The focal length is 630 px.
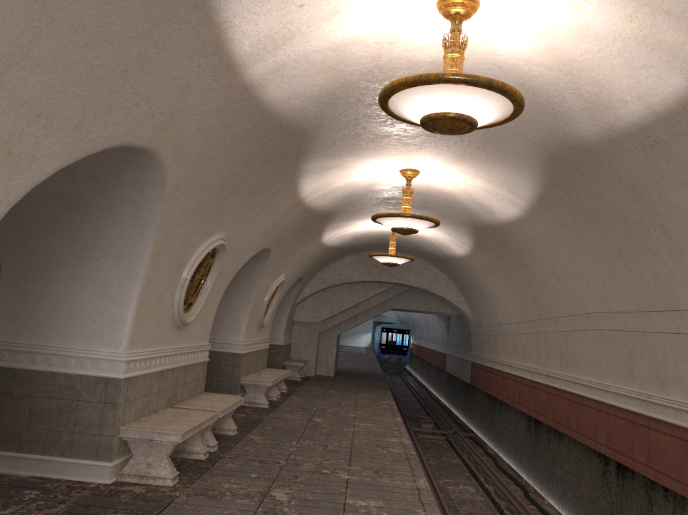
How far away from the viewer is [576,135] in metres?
6.01

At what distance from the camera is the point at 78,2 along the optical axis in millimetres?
3089

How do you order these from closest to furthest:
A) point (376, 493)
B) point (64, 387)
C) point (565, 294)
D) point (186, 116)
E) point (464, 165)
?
point (186, 116) → point (64, 387) → point (376, 493) → point (464, 165) → point (565, 294)

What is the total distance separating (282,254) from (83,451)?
651cm

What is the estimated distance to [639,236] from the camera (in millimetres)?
6556

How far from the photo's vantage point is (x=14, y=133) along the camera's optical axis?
3373 mm

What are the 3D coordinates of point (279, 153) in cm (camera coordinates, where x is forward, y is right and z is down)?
(698, -71, -115)

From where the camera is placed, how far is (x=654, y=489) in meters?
7.13

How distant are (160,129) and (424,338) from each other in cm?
3101

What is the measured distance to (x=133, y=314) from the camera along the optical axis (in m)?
6.16

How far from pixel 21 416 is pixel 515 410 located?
10401 millimetres

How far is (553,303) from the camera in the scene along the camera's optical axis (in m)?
10.4

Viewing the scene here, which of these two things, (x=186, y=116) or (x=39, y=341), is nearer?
(x=186, y=116)

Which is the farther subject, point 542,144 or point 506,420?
point 506,420

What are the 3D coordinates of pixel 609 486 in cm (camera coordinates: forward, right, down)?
(838, 352, 304)

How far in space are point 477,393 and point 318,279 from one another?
566cm

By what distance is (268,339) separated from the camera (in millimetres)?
15161

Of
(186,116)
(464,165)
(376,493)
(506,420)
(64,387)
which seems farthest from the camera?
(506,420)

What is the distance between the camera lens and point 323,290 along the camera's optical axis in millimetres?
19588

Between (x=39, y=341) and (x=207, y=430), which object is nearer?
(x=39, y=341)

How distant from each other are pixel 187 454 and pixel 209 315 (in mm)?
2307

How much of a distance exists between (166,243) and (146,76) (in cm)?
257

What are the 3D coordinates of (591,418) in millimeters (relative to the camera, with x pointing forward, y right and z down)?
(8959, 3516, 2284)
